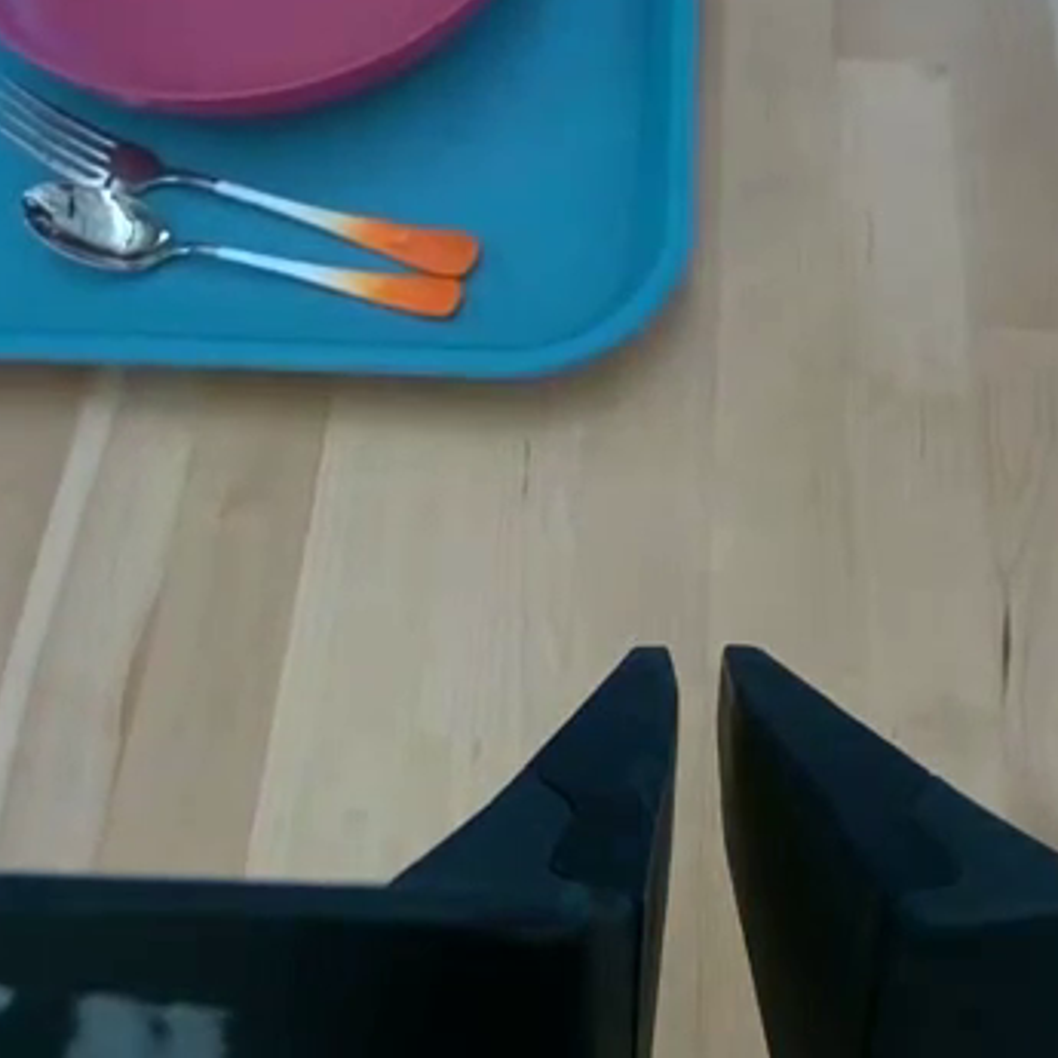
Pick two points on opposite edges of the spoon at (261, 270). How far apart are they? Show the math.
Physical size ≈ 16.6 cm
Endpoints: (23, 208), (444, 318)
Size in pixels = √((444 − 23)² + (318 − 208)²) = 435 px
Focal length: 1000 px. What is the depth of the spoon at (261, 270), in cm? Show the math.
Distance = focal length × physical size ÷ size in pixels = 1000 × 16.6 ÷ 435 = 38.2 cm
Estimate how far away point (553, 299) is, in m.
0.380
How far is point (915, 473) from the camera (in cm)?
35.5
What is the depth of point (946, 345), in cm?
37.4
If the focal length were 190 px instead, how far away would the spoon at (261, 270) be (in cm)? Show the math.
Distance = focal length × physical size ÷ size in pixels = 190 × 16.6 ÷ 435 = 7.3 cm
